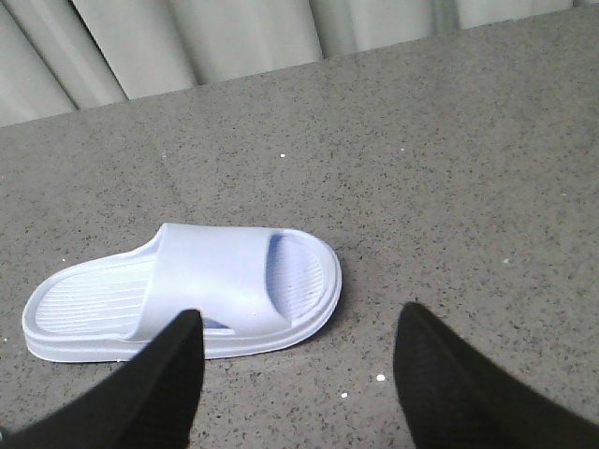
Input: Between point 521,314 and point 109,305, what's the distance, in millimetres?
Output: 285 mm
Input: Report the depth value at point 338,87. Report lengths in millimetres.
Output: 522 mm
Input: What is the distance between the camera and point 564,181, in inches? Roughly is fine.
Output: 14 in
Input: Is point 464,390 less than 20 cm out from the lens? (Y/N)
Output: Y
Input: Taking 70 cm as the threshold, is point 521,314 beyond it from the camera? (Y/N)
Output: N
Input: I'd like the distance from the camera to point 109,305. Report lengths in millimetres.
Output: 341 mm
